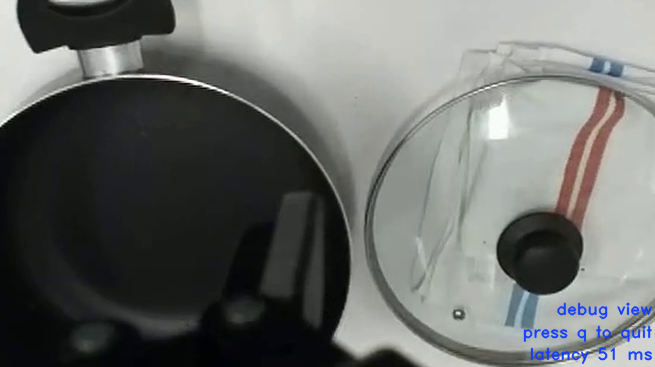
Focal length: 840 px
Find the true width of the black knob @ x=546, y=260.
6.0 cm, roughly.

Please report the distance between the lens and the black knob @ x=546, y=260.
58.1 cm from the camera.

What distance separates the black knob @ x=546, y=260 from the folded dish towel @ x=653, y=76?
approx 15.6 cm

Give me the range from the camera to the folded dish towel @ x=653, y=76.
Depth: 60.8 cm.

